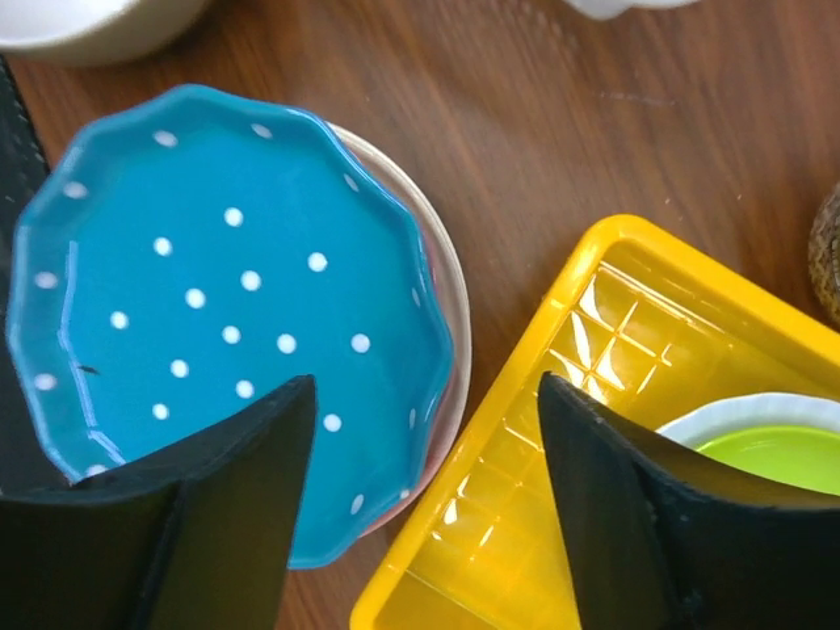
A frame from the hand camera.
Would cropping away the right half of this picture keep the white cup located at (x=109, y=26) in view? Yes.
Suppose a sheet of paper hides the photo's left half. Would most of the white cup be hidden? Yes.
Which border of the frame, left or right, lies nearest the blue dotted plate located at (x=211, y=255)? Left.
